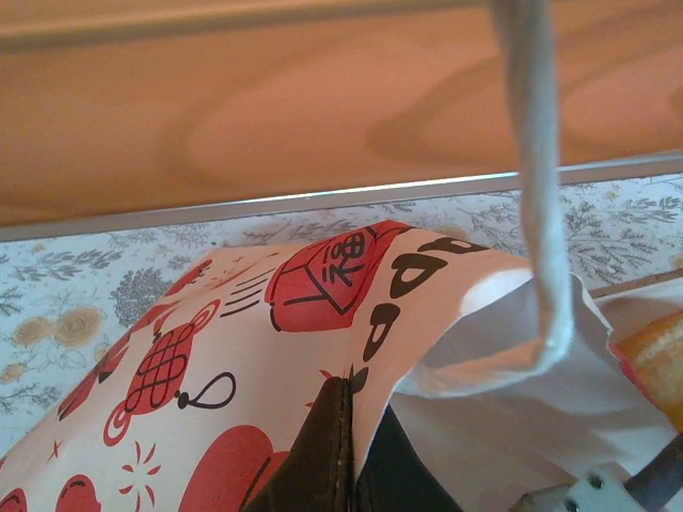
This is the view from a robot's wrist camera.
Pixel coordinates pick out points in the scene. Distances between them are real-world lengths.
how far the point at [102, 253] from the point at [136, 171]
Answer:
9.2 centimetres
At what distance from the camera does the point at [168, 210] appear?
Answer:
46.3 centimetres
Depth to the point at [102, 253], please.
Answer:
42.1 centimetres
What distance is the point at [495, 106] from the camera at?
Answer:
42.7 centimetres
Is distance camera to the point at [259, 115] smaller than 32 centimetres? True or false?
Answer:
false
